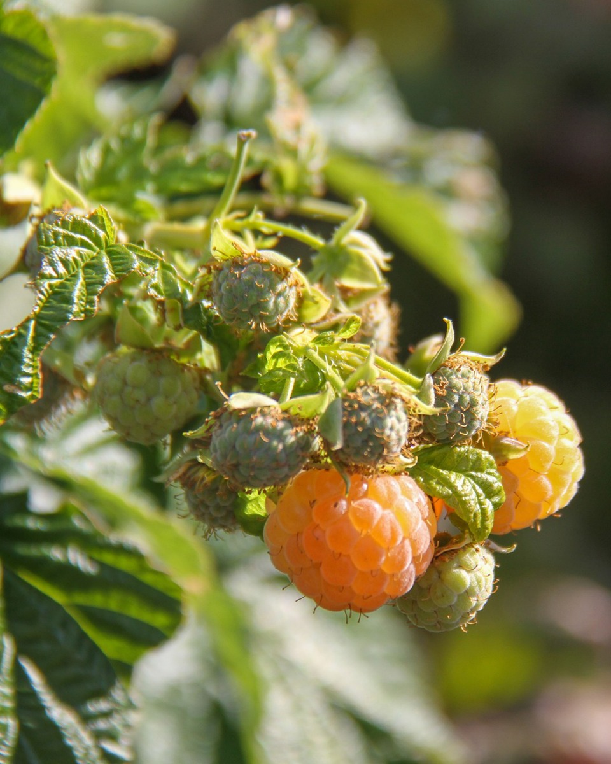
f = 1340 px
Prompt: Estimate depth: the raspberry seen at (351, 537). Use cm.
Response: 15.3 cm.

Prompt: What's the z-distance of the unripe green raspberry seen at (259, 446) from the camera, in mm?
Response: 149 mm.

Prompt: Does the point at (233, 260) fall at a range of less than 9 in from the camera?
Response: Yes.

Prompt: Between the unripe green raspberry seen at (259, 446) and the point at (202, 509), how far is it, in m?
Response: 0.017 m.

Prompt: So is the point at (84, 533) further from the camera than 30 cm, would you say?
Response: No.

